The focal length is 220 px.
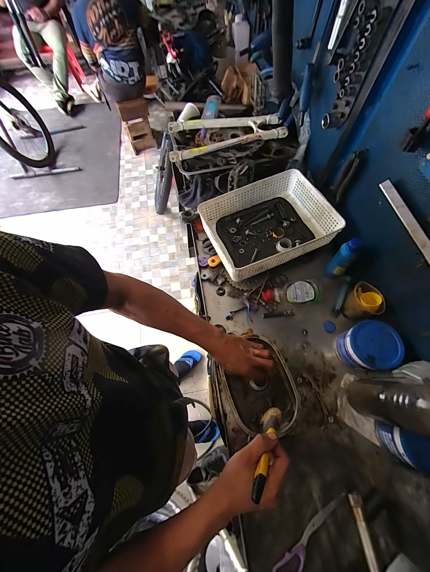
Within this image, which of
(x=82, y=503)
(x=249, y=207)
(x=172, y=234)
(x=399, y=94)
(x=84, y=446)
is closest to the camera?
(x=82, y=503)

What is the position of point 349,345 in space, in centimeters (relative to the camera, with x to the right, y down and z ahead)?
(29.7, 13.2, 49.3)

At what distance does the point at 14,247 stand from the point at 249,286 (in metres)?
0.497

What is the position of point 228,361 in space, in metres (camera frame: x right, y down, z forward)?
(0.029, 0.164, 0.484)

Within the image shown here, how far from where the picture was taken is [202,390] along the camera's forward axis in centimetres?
130.1

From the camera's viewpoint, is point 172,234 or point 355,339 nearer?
point 355,339

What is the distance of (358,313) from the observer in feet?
1.828

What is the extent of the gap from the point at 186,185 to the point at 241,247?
0.372 m

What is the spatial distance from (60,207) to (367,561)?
2479 millimetres

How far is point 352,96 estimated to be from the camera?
0.503 m

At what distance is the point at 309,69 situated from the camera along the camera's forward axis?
588mm

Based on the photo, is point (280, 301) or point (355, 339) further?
point (280, 301)

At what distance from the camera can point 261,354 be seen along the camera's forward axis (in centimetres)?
49.6

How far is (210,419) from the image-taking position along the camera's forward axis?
120.6cm

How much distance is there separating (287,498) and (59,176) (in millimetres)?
2640

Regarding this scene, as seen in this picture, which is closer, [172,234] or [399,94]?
[399,94]

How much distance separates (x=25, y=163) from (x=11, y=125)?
0.953 ft

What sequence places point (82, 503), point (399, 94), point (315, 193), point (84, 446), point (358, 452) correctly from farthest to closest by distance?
point (315, 193) → point (358, 452) → point (399, 94) → point (84, 446) → point (82, 503)

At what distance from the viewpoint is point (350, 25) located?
17.59 inches

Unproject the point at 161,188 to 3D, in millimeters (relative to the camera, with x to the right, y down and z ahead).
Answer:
(-430, -796, 1805)

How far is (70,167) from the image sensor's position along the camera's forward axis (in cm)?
207.3

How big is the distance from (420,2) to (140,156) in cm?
224.0

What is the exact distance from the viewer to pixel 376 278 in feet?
1.800
